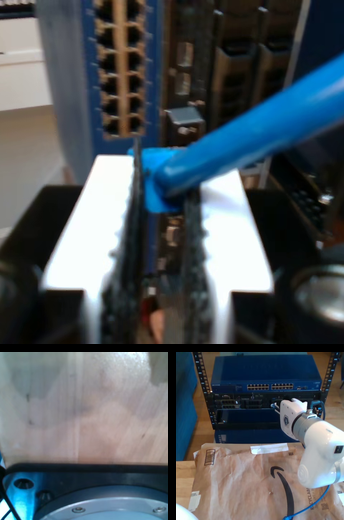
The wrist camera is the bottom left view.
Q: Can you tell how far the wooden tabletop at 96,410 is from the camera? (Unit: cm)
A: Roughly 10.7 cm.
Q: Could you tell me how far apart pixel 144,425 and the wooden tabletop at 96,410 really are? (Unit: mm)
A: It comes to 28 mm.
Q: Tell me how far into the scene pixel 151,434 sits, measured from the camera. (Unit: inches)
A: Its depth is about 4.7 in.
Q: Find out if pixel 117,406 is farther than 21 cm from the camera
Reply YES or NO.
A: NO
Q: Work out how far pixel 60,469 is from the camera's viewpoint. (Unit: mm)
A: 133 mm from the camera.
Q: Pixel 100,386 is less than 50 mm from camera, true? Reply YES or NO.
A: NO
